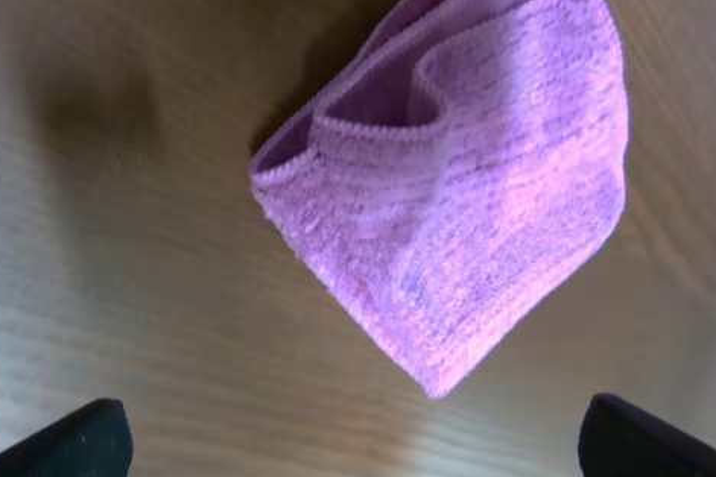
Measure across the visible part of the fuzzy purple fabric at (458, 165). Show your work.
Physical span ≈ 13.2 cm
Edges: (332, 292), (608, 16)
Apparent span = sqrt((608 - 332)^2 + (292 - 16)^2) = 390 px
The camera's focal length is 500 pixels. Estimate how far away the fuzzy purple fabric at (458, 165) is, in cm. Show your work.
Depth = focal length * physical span / apparent span = 500 * 13.2 / 390 = 16.9 cm
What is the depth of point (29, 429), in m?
0.158
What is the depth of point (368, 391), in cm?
23.5
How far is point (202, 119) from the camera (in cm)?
15.7
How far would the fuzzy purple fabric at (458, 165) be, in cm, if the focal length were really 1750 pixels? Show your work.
Depth = focal length * physical span / apparent span = 1750 * 13.2 / 390 = 59.2 cm
